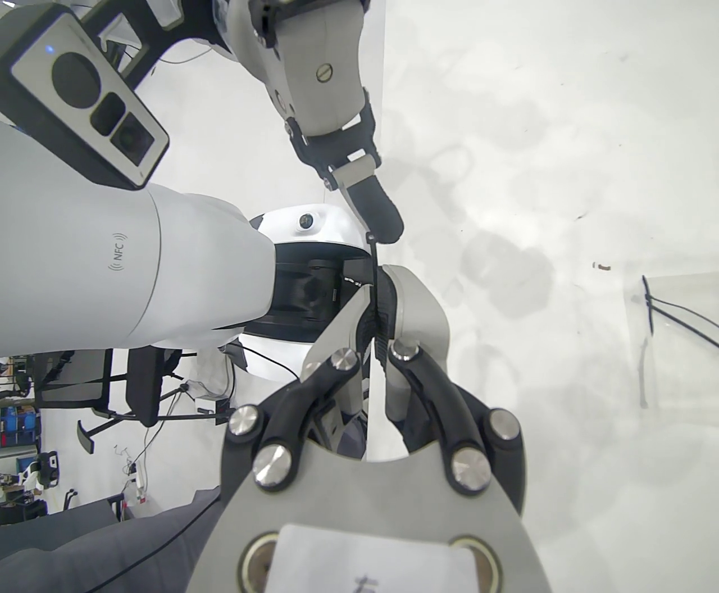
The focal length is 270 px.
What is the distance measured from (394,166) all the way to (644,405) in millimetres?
297

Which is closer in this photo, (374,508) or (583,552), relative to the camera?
(374,508)

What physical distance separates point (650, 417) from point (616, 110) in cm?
23.2

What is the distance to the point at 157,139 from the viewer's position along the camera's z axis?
0.379ft

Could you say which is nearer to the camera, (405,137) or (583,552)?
(583,552)

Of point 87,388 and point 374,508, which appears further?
point 87,388

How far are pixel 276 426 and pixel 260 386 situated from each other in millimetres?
1483

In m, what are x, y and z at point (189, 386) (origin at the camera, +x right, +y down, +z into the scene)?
(-1.156, 0.668, 1.746)

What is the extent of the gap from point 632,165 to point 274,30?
256mm

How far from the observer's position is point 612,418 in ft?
0.598

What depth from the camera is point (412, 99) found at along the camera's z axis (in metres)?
0.298

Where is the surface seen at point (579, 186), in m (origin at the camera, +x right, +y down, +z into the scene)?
(0.174, -0.081, 0.209)

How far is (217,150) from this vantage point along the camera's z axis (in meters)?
1.725

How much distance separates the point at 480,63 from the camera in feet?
0.869

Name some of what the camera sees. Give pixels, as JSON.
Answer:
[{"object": "clear plastic film", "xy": [681, 365]}, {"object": "zip tie", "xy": [373, 255]}]

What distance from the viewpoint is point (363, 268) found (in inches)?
30.04

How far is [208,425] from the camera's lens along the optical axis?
5.376 ft

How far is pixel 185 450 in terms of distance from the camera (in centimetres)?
175.8
